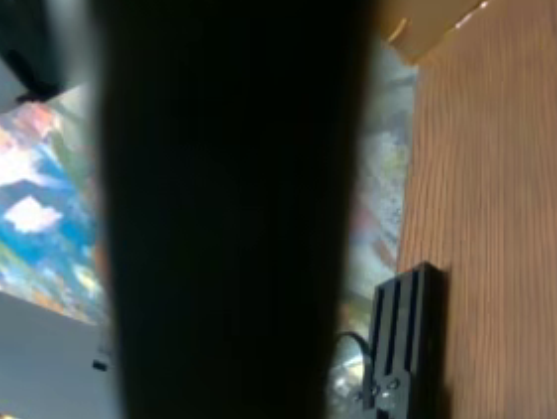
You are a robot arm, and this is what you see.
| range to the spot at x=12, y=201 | 122.3 cm. |
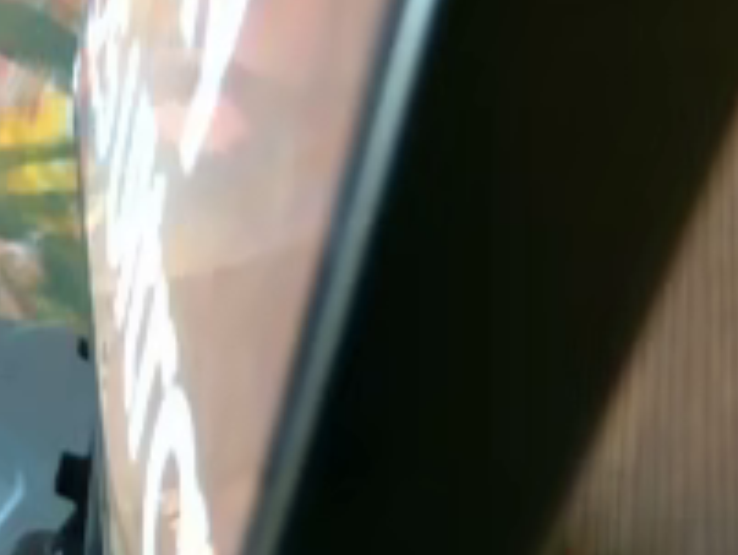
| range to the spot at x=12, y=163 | 120.8 cm. |
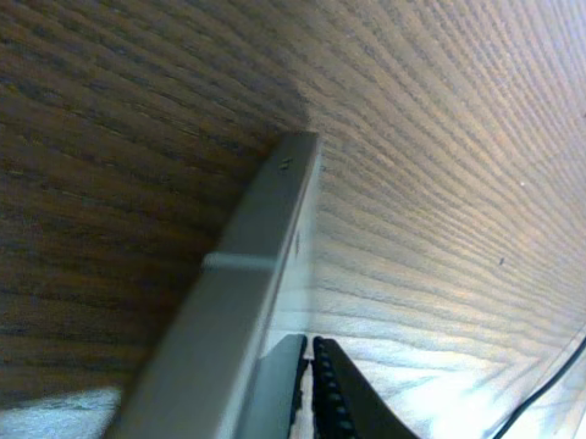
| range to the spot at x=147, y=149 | 6.8 cm. |
